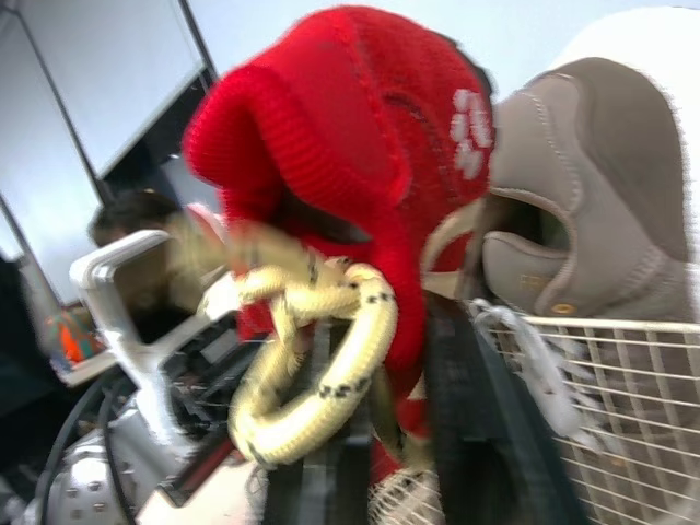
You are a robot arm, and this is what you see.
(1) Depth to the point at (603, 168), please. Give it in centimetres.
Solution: 15.3 cm from the camera.
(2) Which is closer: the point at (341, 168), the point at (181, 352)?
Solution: The point at (341, 168), by the look of it.
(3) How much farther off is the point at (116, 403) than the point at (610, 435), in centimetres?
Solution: It's 3.8 cm deeper.
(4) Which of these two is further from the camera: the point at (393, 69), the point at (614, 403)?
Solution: That would be the point at (614, 403).
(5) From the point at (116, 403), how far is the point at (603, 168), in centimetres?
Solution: It comes to 25.4 cm.
